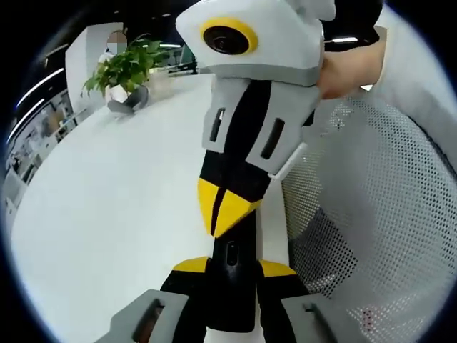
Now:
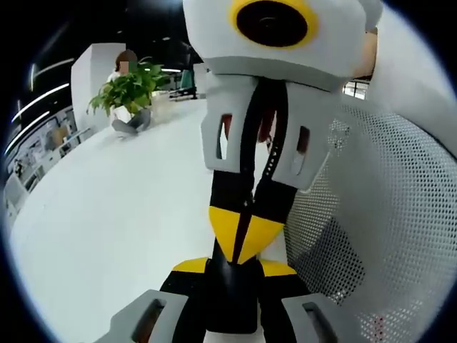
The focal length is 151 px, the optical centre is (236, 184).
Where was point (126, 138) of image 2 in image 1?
[123, 118]
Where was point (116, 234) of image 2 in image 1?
[113, 229]
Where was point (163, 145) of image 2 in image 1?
[160, 125]
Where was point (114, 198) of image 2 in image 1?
[110, 187]
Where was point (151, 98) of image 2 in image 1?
[149, 76]
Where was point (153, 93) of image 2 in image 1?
[150, 70]
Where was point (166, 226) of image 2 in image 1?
[165, 219]
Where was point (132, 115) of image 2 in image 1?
[128, 94]
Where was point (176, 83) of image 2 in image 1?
[176, 58]
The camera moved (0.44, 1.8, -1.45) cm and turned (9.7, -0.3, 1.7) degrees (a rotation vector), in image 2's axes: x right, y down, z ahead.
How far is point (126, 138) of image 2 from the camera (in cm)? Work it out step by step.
Match in image 1: (123, 118)
Lens distortion: too large to triangulate
Depth by eye ≈ 43.7 cm
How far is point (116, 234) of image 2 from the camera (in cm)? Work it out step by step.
Match in image 1: (113, 229)
Lens distortion: too large to triangulate
Depth by eye ≈ 13.7 cm
